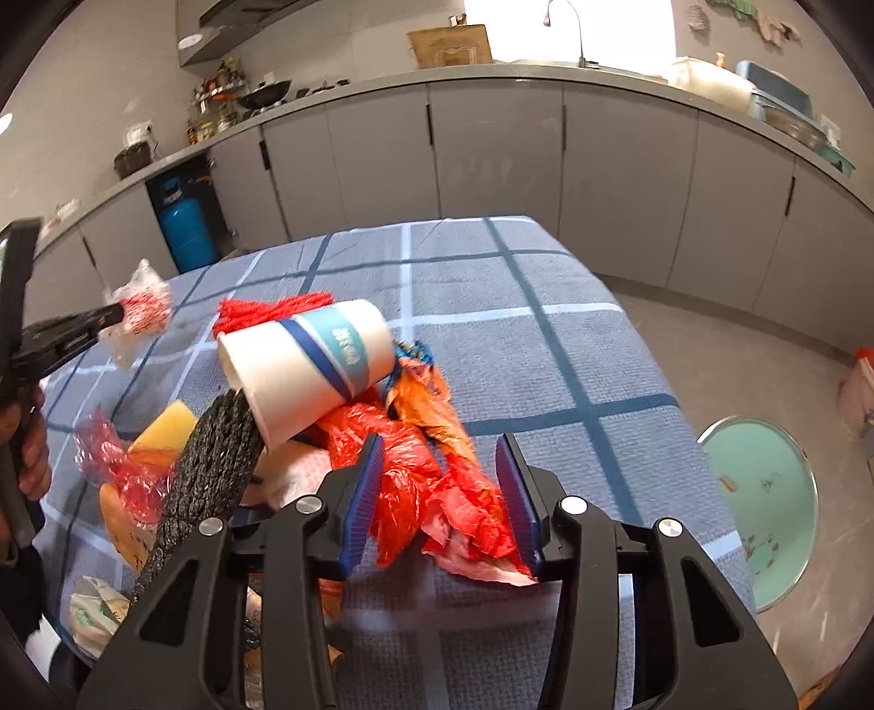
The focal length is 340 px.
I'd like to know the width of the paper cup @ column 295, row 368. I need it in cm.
5.1

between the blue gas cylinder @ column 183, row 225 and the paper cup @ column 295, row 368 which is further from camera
blue gas cylinder

